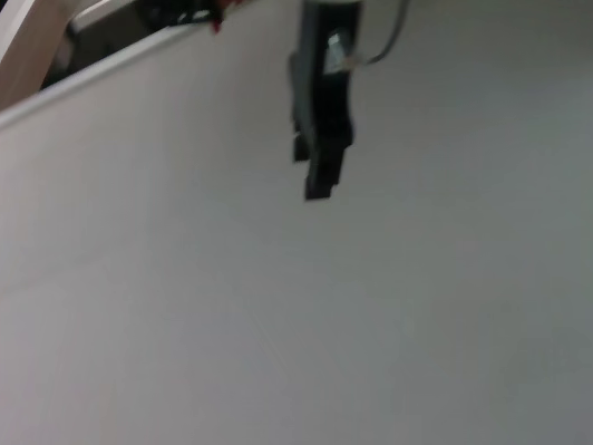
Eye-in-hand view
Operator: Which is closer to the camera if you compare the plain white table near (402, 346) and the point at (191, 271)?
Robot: the plain white table near (402, 346)
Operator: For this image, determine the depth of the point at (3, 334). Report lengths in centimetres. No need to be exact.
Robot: 64 centimetres
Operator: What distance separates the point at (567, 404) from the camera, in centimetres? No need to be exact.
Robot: 39 centimetres
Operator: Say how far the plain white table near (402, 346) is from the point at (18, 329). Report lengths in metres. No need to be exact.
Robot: 0.38 metres
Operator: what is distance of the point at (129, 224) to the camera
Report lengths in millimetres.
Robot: 660 millimetres
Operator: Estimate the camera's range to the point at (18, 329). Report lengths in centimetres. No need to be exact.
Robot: 64 centimetres
